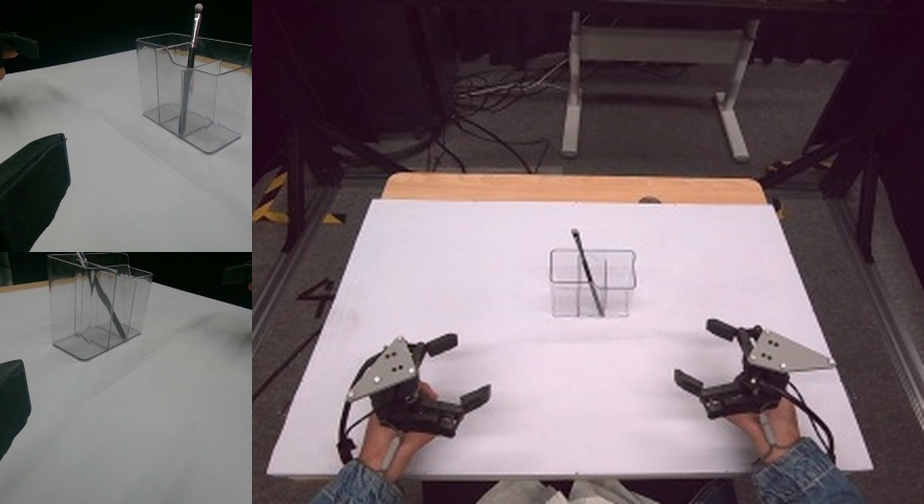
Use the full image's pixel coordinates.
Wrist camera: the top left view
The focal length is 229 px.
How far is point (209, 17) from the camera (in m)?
1.539
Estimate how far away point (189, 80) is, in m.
0.219
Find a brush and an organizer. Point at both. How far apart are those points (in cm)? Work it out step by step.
Brush: at (189, 73), depth ≈ 21.6 cm
Organizer: at (195, 89), depth ≈ 21.7 cm
Gap in the image plane ≈ 1.6 cm
Depth gap = 21.7 − 21.6 = 0.1 cm
Straight-line distance = √(gap in the image plane² + depth gap²) = √(1.6² + 0.1²) = 1.6 cm
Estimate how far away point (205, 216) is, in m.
0.175
